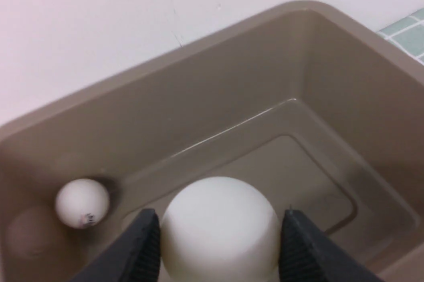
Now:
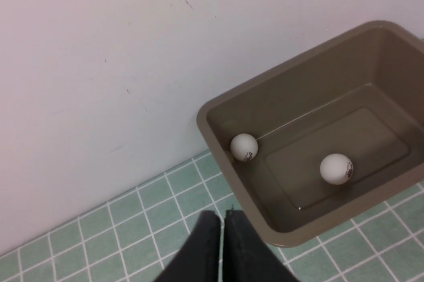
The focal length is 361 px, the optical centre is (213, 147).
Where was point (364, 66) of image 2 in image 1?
[284, 72]
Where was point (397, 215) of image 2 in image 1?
out of view
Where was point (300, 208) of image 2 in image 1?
out of view
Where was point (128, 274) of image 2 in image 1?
out of view
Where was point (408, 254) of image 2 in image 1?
out of view
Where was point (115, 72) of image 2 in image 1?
out of view
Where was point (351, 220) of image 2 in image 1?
out of view
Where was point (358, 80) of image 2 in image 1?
[276, 93]
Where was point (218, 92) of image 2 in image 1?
[23, 108]
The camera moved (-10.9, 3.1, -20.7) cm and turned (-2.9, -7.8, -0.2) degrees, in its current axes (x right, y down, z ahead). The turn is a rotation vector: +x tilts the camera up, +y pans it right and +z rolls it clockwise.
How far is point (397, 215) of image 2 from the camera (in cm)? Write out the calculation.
Match in image 1: out of view, so can't triangulate
Depth ≈ 44.3 cm
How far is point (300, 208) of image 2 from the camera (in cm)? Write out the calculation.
Match in image 1: out of view, so can't triangulate
Depth ≈ 47.2 cm
